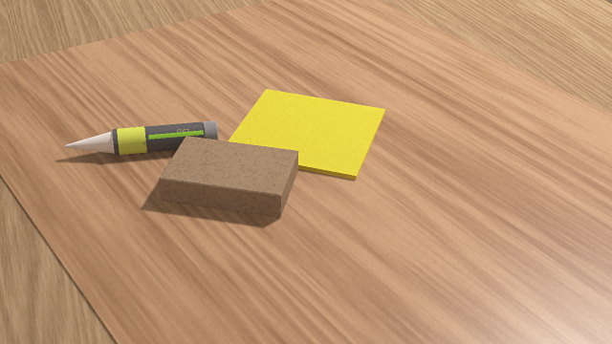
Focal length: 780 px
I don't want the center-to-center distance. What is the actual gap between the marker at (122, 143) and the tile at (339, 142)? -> 4 millimeters
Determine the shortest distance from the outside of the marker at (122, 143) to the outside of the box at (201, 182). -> 4 millimeters
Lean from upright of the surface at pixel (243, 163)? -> 90 deg
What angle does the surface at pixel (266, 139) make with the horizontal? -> 0 deg
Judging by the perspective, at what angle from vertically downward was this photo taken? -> 56 deg
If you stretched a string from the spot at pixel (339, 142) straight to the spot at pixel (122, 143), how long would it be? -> 153 millimeters
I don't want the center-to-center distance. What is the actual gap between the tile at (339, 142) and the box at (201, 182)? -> 4 millimeters
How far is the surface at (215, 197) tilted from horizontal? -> 90 deg
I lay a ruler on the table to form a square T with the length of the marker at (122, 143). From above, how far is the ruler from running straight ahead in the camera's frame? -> 13 deg
